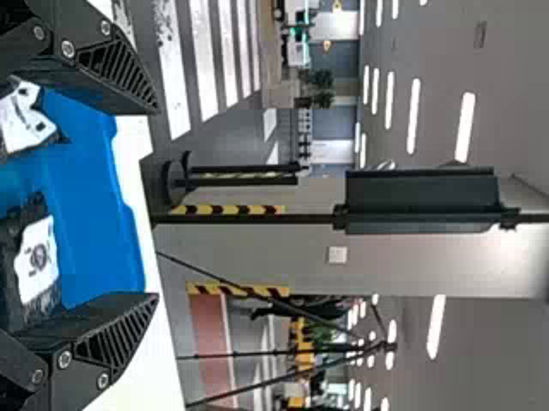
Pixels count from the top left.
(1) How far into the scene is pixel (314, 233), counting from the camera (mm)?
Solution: Estimated at 2631mm.
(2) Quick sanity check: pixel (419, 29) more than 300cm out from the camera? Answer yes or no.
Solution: Yes.
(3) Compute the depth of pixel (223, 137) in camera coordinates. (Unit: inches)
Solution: That's 157.6in.
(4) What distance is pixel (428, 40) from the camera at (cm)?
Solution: 551.3cm.
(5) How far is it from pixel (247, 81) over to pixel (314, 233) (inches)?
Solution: That's roughly 126.1in.
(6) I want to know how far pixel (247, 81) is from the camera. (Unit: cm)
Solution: About 511.6cm.
